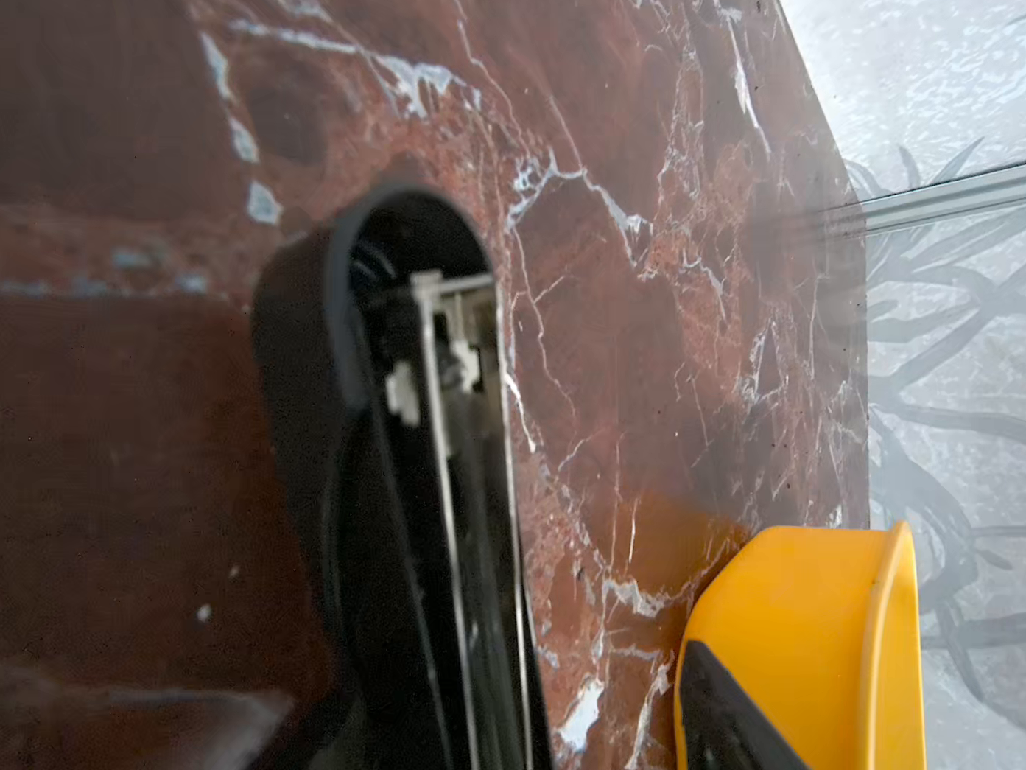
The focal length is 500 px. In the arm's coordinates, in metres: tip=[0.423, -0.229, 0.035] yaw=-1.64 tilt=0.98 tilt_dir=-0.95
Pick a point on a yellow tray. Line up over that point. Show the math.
Yellow tray: pixel (808, 637)
Where the gripper would land: (444, 640)
Offset right in the picture ≈ 0.116 m
Offset up in the picture ≈ -0.020 m
Picture right, in the arm's axes = (cos(yaw), sin(yaw)) = (cos(-1.64), sin(-1.64)) = (-0.069, -0.998)
Picture up, in the arm's axes = (-sin(yaw), cos(yaw)) = (0.998, -0.069)
Move = offset right × picture right + offset up × picture up = 0.116 × (-0.069, -0.998) + (-0.020) × (0.998, -0.069) = (-0.028, -0.114) m
Goal = tip + move = (0.423, -0.229) + (-0.028, -0.114) = (0.395, -0.343) m
Length of the move = √((-0.028)² + (-0.114)²) = 0.117 m
Already lined up (within 0.02 m)? 0.117 ≥ 0.02, so no
